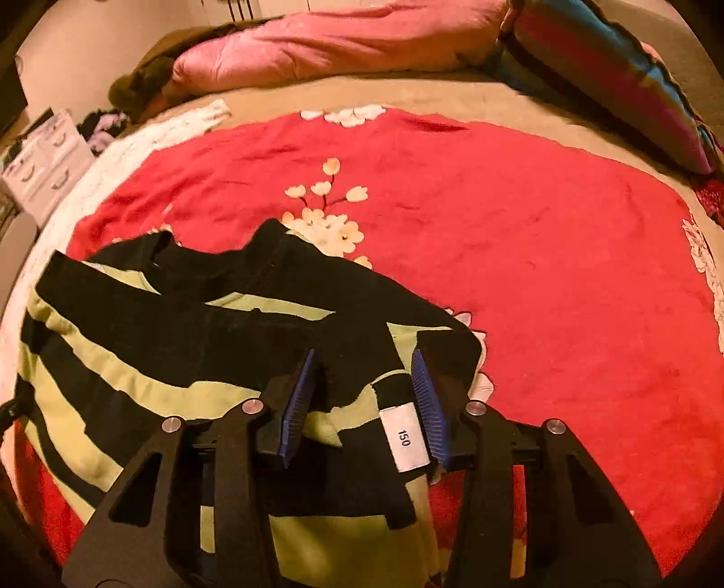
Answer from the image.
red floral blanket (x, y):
(520, 235)
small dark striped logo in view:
no
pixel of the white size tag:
(405, 441)
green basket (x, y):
not in the image
